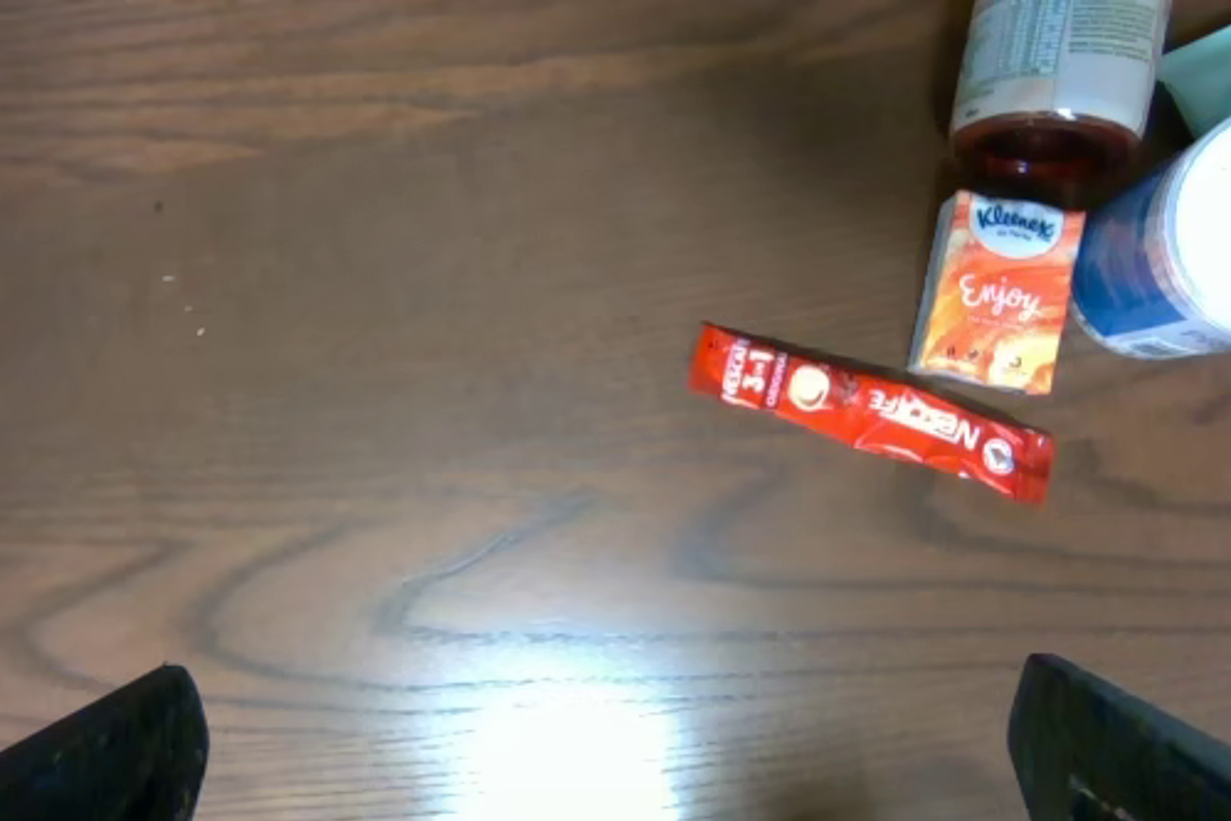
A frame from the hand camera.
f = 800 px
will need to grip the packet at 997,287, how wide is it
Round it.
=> 2 in
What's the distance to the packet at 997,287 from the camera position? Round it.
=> 12 in
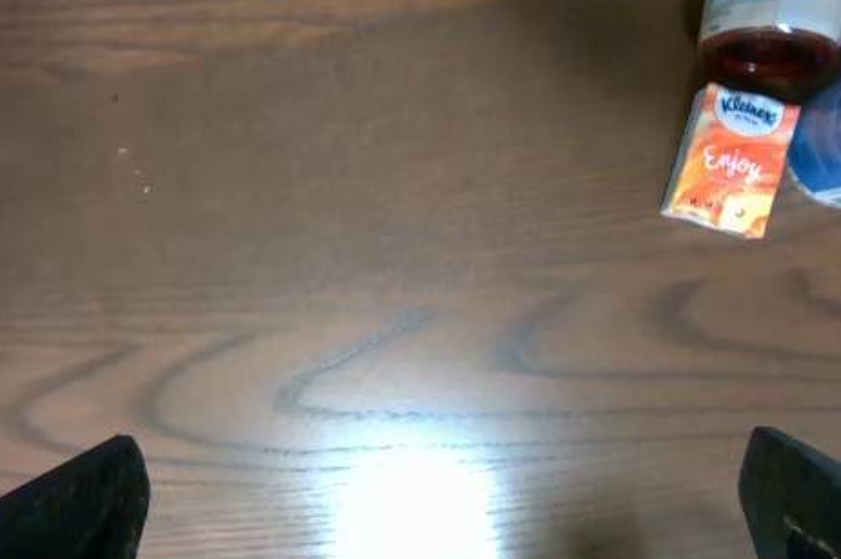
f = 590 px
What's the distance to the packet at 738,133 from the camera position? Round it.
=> 12 in
